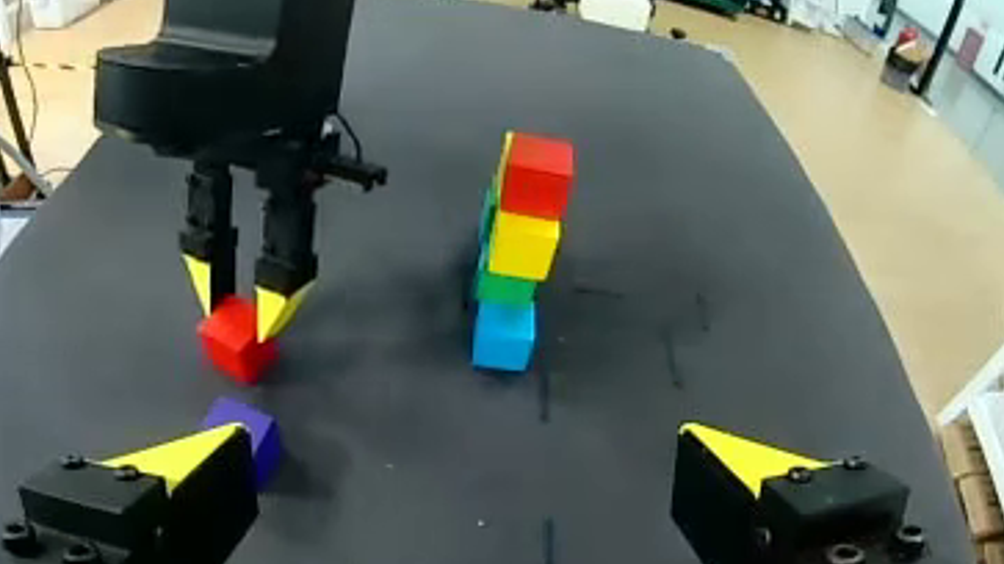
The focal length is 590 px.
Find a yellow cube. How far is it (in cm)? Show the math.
Position in the image: (526, 241)
Opposite edges: (490, 241), (555, 254)
Span in the image = sqrt((555 - 490)^2 + (254 - 241)^2) = 66 px
Actual span ≈ 3.3 cm
Distance from the camera = focal length * actual span / span in the image = 590 * 3.3 / 66 = 29.5 cm
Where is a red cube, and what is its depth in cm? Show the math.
Position in the image: (537, 167)
Opposite edges: (530, 213), (545, 140)
Span in the image = sqrt((545 - 530)^2 + (213 - 140)^2) = 75 px
Actual span ≈ 3.7 cm
Distance from the camera = focal length * actual span / span in the image = 590 * 3.7 / 75 = 29.1 cm
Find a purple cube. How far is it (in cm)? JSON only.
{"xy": [225, 407], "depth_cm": 24.2}
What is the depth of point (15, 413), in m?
0.235
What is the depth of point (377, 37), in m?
0.640
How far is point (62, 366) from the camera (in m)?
0.265
